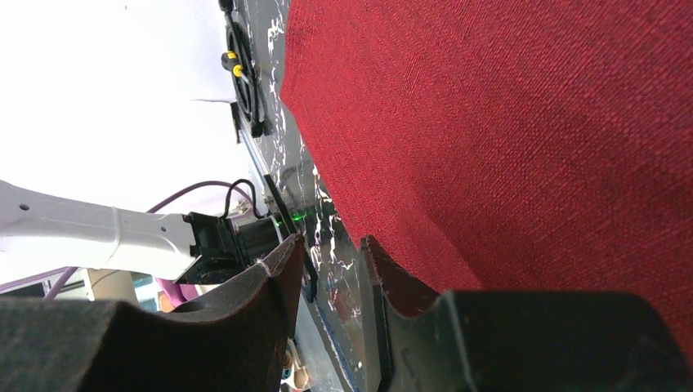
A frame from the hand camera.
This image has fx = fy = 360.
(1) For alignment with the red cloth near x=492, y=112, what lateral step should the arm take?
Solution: 5cm to the right
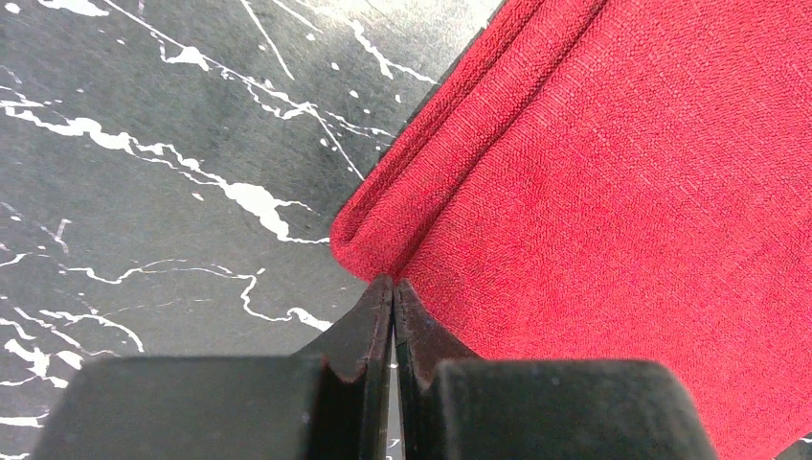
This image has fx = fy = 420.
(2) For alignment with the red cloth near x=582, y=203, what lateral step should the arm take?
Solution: 7cm to the right
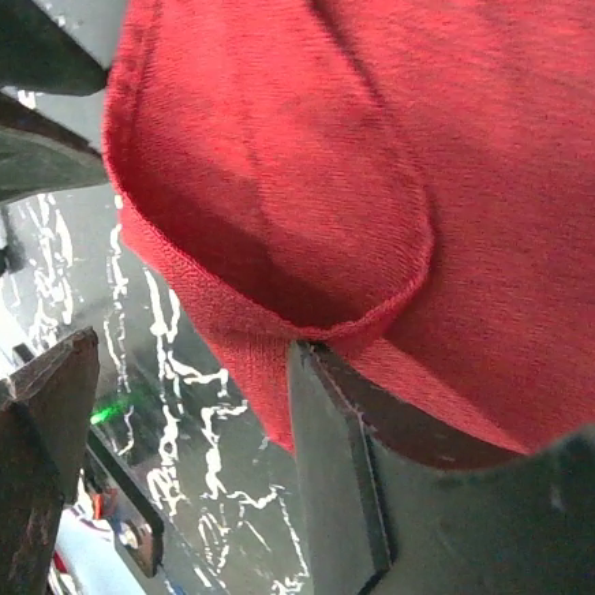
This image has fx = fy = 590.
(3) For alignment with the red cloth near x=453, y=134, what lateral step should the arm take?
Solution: 6cm to the right
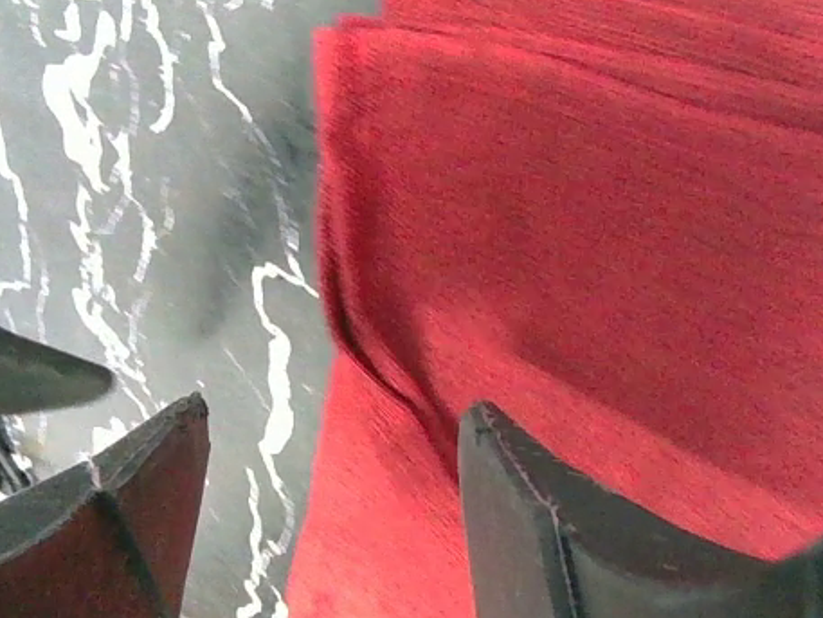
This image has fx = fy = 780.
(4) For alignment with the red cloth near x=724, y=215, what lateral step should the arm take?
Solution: 7cm to the right
